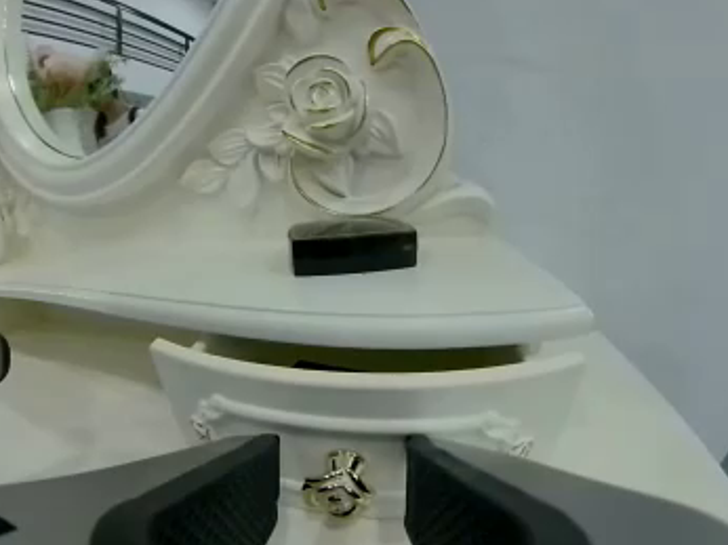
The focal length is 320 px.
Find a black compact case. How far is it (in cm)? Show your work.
Pixel: (354, 245)
Edges: (292, 250), (418, 239)
Span in pixels = √((418 − 292)² + (250 − 239)²) = 126 px
Physical span ≈ 6.2 cm
Distance from the camera = focal length × physical span / span in pixels = 320 × 6.2 / 126 = 15.7 cm
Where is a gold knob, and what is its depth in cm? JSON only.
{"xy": [337, 485], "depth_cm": 10.4}
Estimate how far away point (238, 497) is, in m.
0.077
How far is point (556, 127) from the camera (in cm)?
22.4
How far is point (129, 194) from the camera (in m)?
0.258
